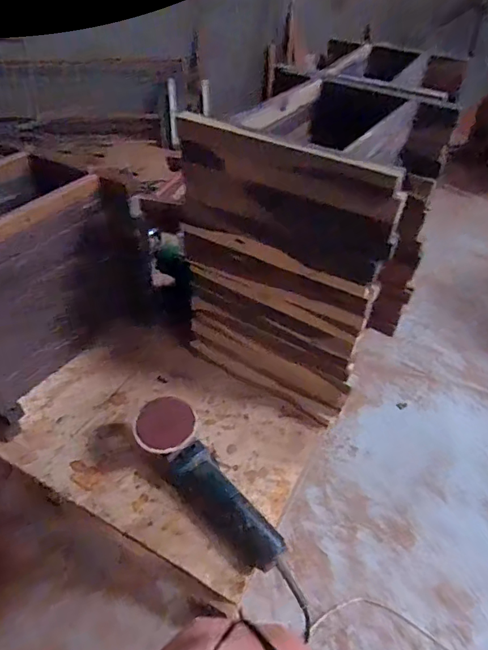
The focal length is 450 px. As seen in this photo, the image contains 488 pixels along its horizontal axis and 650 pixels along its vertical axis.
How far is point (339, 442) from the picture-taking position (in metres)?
1.606

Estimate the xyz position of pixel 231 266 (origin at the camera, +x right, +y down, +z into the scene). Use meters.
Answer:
(-0.021, -0.099, 0.768)

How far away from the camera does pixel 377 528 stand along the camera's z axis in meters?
1.371

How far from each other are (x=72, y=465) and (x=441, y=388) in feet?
4.986

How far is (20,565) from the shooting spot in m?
1.230

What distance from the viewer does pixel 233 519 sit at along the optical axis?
675 mm

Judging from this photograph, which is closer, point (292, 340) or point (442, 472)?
point (292, 340)

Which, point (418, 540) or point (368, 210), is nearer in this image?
point (368, 210)

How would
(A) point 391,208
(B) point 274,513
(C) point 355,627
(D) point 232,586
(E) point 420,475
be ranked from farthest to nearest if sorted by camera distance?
(E) point 420,475 → (C) point 355,627 → (B) point 274,513 → (D) point 232,586 → (A) point 391,208

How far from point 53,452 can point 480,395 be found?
160.7 centimetres

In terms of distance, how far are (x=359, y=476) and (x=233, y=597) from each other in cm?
101.8

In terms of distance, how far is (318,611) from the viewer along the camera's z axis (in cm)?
120.9

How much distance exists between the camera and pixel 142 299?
3.006 ft

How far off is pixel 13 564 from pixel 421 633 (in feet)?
3.615

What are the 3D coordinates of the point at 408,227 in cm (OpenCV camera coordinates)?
(30.9, -18.2, 85.3)

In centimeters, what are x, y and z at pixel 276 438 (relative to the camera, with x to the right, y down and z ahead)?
(5.8, 20.1, 80.4)

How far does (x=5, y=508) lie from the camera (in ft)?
4.208

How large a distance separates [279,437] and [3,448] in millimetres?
470

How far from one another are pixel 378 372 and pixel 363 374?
0.065m

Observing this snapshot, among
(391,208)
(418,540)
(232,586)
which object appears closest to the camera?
(391,208)

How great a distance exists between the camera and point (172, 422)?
70.5 centimetres

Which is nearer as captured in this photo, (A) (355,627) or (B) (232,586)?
(B) (232,586)

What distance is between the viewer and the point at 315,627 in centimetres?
118.1
